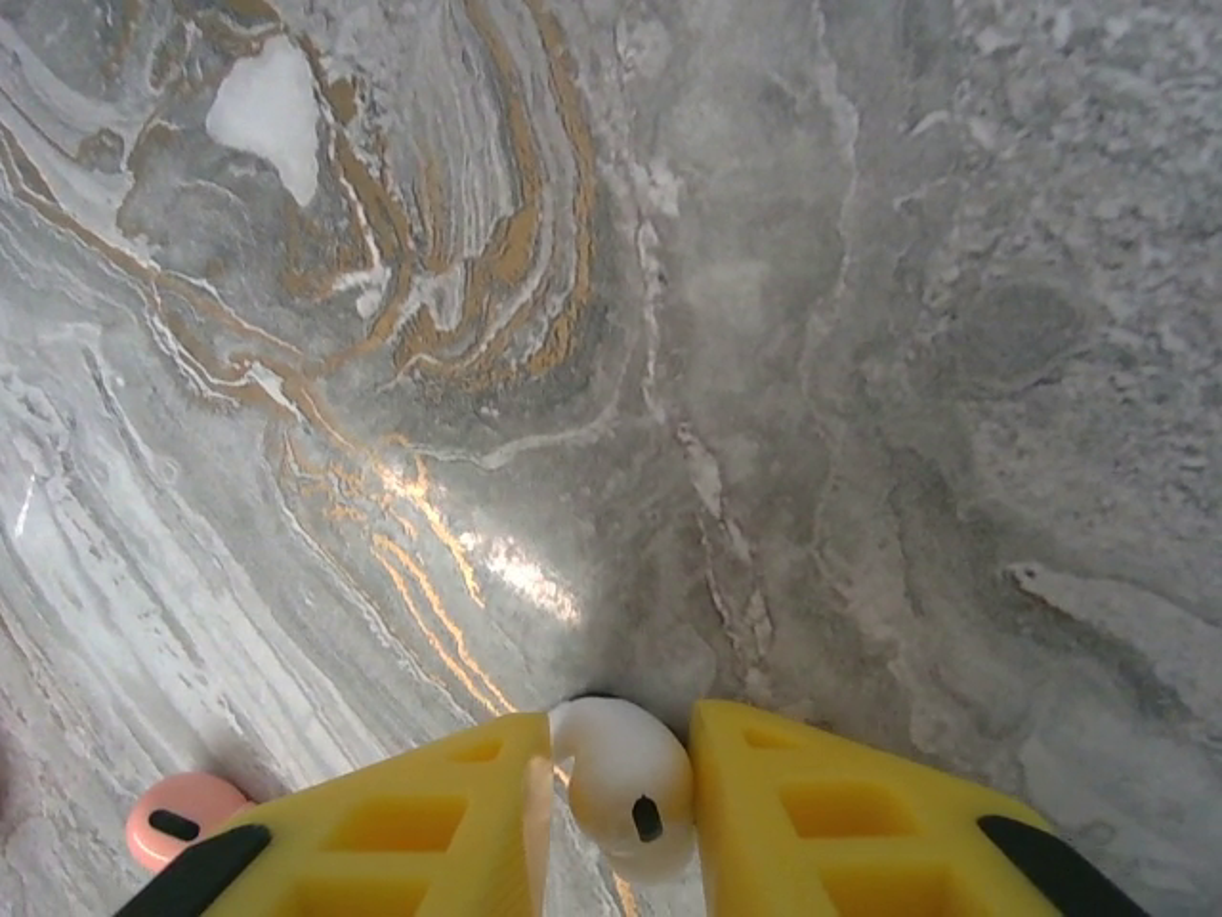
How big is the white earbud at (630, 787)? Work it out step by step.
Actual span ≈ 2.4 cm
Edge pixels: (601, 698), (661, 879)
Span in the image = √((661 - 601)² + (879 - 698)²) = 191 px
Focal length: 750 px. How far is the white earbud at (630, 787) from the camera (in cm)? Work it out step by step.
Depth = focal length × actual span / span in the image = 750 × 2.4 / 191 = 9.4 cm
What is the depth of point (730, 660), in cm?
9.1
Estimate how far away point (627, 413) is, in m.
0.09
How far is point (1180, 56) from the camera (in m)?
0.07
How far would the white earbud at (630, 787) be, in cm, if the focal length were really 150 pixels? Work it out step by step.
Depth = focal length × actual span / span in the image = 150 × 2.4 / 191 = 1.9 cm
